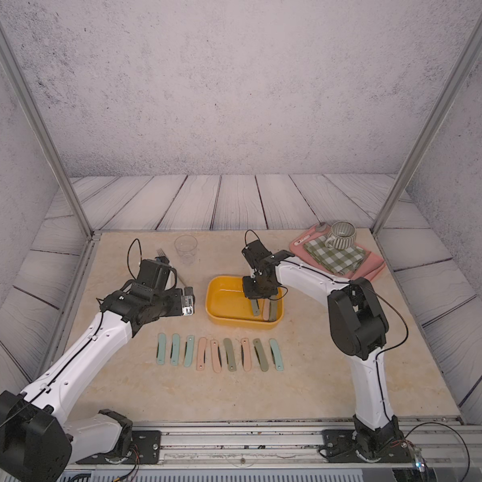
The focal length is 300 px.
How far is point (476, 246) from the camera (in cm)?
79.2
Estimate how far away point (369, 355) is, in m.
0.58
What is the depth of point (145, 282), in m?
0.61
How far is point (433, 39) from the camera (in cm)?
77.5
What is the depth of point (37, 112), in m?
0.89
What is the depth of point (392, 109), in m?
0.91
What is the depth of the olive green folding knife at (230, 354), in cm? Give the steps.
Actual size ≈ 10.3 cm
Opposite edges: (227, 337), (233, 372)
Apparent size = √((233 − 227)² + (372 − 337)²) = 36 px
Distance from the camera = focal length × actual size ÷ apparent size = 300 × 10.3 ÷ 36 = 85.8 cm
